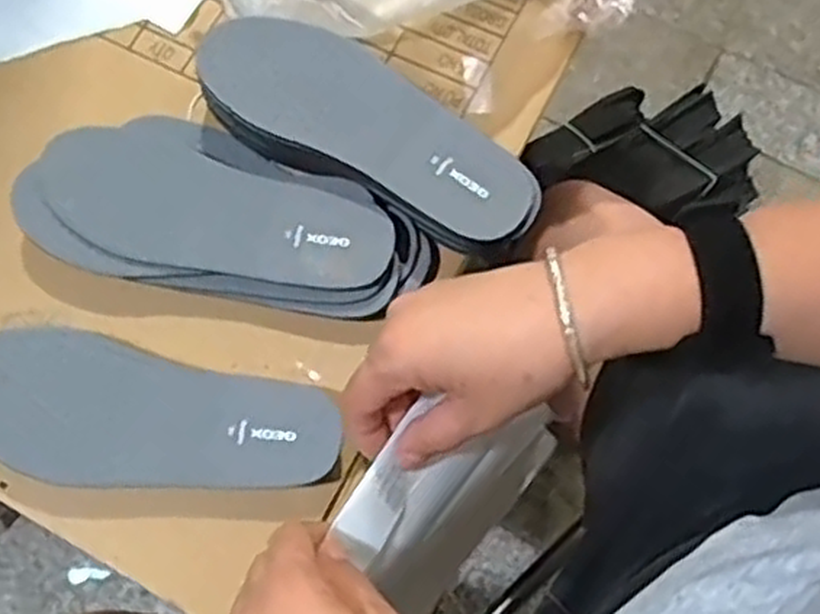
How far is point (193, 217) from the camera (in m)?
0.455
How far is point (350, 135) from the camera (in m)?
0.453
